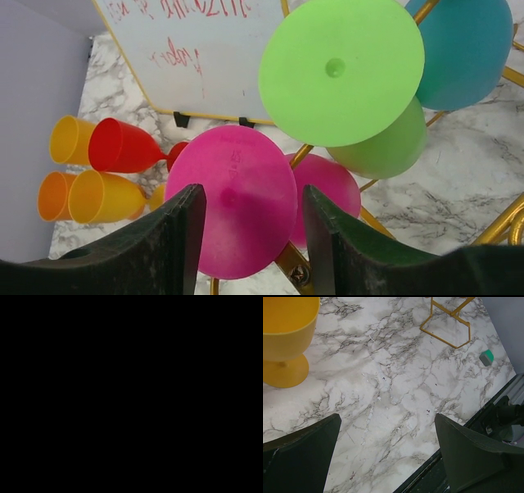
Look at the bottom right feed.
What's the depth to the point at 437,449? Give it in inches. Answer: 15.2 inches
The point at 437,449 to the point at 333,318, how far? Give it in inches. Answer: 14.6 inches
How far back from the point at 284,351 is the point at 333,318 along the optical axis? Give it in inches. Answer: 6.9 inches
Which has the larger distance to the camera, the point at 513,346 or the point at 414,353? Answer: the point at 513,346
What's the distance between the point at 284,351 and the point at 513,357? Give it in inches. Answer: 32.5 inches
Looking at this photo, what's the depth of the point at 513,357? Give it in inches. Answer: 26.9 inches
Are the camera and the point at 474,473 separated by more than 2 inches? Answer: yep
